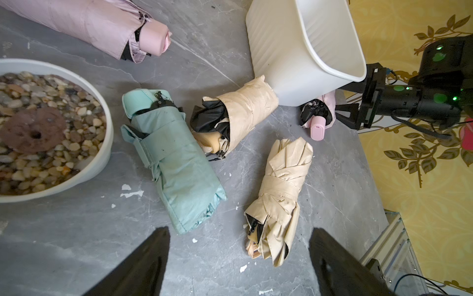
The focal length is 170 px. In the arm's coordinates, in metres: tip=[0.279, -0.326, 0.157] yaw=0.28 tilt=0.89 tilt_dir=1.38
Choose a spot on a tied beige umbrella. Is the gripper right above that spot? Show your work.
Tied beige umbrella: at (271, 215)
Spot straight below the gripper: (192, 218)
Error right in the picture ≈ 0.113 m
Error up in the picture ≈ -0.002 m
Picture right, in the arm's axes = (cos(yaw), sin(yaw)) = (cos(0.28), sin(0.28)) = (0.961, 0.276)
Picture up, in the arm's axes = (-sin(yaw), cos(yaw)) = (-0.276, 0.961)
Move = error right · picture right + error up · picture up = 0.113 · (0.961, 0.276) + (-0.002) · (-0.276, 0.961) = (0.109, 0.029) m
New position = tip + move = (0.279, -0.326) + (0.109, 0.029) = (0.388, -0.297) m
Length of the move = √(0.109² + 0.029²) = 0.113 m
Lined up (within 0.02 m)? 0.113 ≥ 0.02, so no
